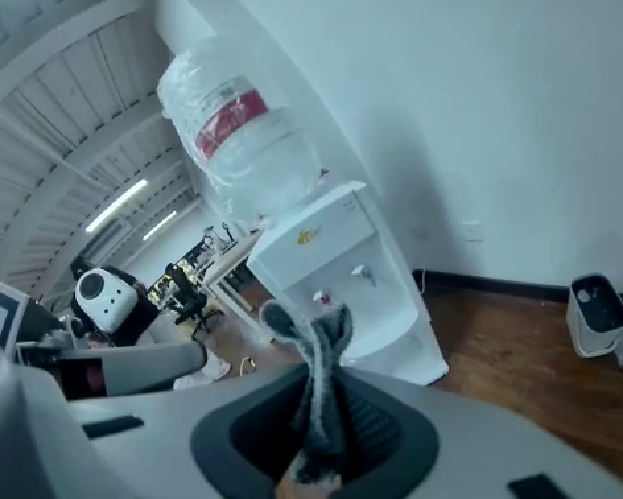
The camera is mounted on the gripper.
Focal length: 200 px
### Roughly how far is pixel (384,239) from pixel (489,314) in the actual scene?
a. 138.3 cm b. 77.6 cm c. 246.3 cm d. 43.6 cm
b

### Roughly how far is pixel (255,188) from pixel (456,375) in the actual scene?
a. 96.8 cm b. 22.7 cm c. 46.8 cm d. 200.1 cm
a

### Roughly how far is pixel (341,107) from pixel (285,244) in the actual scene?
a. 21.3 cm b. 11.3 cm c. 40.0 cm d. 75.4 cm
d

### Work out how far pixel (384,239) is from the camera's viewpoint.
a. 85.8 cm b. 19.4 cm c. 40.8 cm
c

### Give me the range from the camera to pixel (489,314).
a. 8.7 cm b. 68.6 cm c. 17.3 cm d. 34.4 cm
b

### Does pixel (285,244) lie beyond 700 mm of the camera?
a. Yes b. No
b

